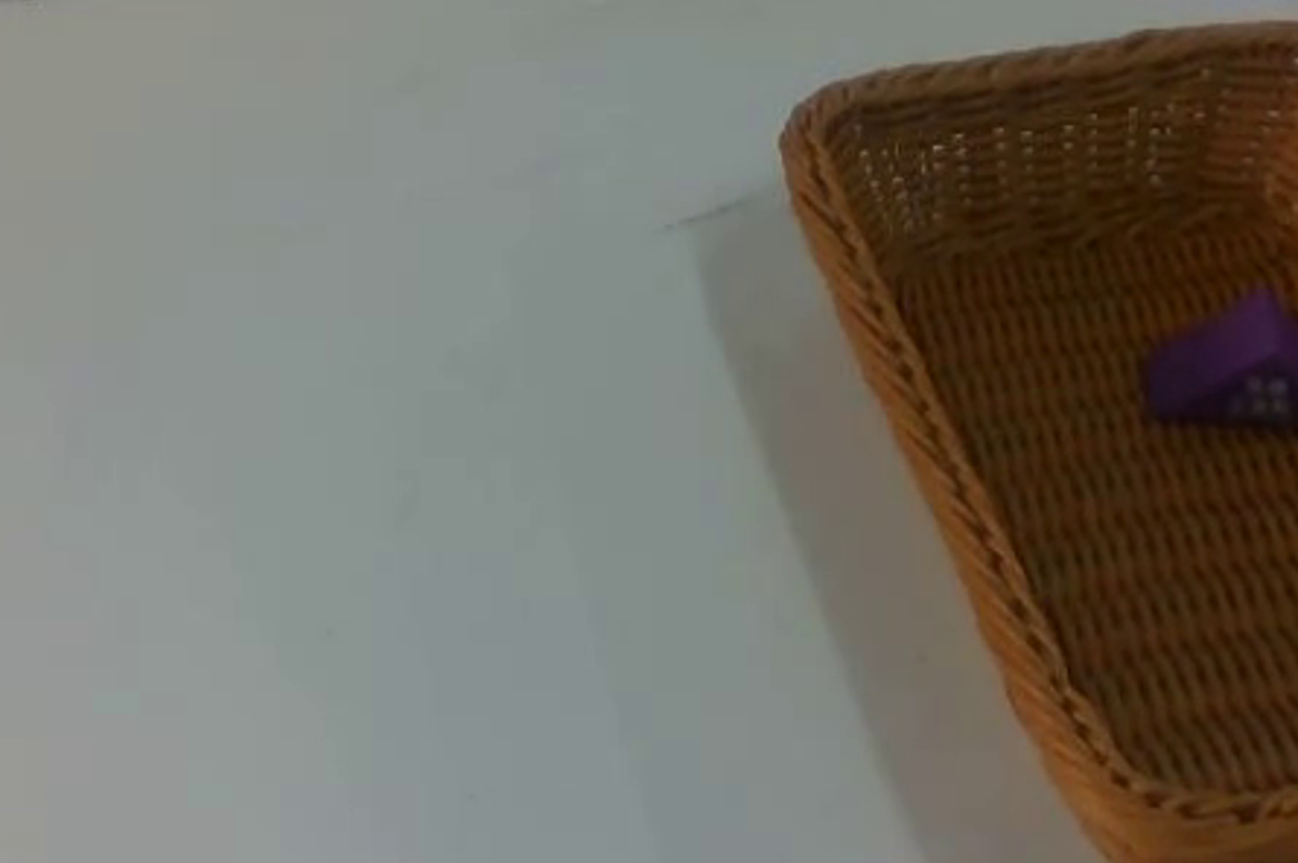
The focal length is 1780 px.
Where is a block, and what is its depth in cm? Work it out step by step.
Position in the image: (1246, 374)
Opposite edges: (1244, 425), (1253, 291)
Apparent size = √((1253 - 1244)² + (425 - 291)²) = 134 px
Real size ≈ 4.1 cm
Depth = focal length × real size / apparent size = 1780 × 4.1 / 134 = 54.5 cm
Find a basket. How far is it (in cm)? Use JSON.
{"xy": [934, 450], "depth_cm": 48.4}
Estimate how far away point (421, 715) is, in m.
0.502
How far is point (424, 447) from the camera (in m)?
0.573
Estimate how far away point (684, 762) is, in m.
0.490
